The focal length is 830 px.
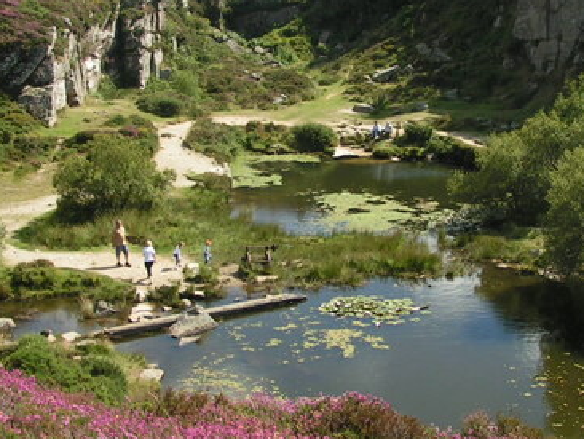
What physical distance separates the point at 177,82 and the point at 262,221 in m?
37.2

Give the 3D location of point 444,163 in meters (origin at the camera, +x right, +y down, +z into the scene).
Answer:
(11.00, -4.04, 59.63)

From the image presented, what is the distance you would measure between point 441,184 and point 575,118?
11024 mm

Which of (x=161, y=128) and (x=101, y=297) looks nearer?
(x=101, y=297)

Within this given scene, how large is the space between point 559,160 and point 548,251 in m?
7.79

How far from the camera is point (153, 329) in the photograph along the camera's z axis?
28436 mm

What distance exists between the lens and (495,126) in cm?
6401

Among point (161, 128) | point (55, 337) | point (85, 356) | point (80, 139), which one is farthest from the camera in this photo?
point (161, 128)

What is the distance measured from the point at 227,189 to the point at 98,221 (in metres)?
12.7

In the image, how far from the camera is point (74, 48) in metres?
67.5

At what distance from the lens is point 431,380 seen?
24.2 metres

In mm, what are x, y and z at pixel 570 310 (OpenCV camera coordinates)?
(9953, 3239, 29797)

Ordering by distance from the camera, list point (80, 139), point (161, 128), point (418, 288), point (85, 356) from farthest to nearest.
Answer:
point (161, 128)
point (80, 139)
point (418, 288)
point (85, 356)

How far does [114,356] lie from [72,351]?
122 cm

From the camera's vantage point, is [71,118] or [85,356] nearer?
[85,356]

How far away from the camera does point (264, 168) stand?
5894cm

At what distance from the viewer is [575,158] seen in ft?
106

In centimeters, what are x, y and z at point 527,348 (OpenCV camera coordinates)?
(752, 412, 2672)

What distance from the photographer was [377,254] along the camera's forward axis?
115ft

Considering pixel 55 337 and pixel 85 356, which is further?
pixel 55 337

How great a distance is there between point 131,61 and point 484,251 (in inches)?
1975

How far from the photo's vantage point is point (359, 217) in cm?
4341

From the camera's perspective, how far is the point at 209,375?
2474 centimetres
